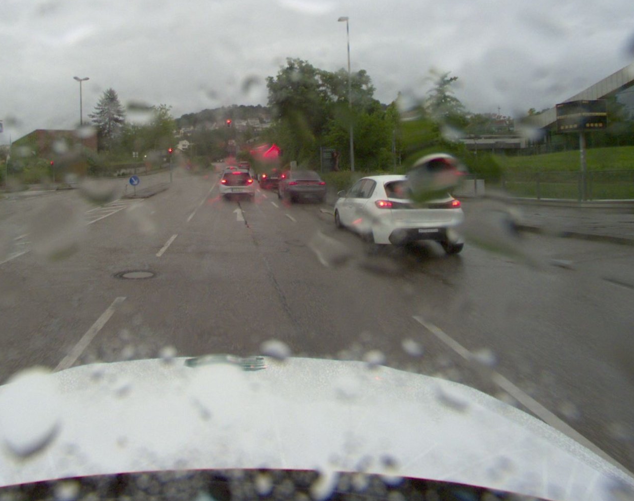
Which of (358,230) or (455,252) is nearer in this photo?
(455,252)

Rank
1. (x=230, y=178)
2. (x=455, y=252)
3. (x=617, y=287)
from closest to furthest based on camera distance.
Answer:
(x=617, y=287) < (x=455, y=252) < (x=230, y=178)

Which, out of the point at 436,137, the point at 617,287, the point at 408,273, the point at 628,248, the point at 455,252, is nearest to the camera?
the point at 617,287

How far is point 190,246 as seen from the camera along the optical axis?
32.4 ft

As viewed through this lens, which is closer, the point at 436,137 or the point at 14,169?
the point at 436,137

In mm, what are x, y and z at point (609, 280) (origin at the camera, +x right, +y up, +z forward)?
(3850, -307, 7832)

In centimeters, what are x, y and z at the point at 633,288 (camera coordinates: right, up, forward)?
(384, -38, 730)

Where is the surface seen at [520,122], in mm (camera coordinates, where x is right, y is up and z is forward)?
(31310, 20609, 84076)

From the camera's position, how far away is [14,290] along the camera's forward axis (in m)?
5.86

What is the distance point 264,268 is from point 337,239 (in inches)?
152

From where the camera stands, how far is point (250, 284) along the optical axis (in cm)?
683

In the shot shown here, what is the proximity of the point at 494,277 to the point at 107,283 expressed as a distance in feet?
17.8

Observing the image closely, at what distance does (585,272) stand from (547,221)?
5.38m

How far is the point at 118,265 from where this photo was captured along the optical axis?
776cm

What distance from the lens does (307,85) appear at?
126 feet

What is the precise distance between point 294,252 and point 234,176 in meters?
14.7

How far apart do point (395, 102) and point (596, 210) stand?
64929 millimetres

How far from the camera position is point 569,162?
57578 mm

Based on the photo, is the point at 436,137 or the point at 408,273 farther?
the point at 436,137

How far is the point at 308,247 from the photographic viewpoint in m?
10.1

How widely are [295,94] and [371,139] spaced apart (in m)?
13.4

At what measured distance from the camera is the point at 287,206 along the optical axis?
2084 centimetres

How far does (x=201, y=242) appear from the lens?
10.5 m
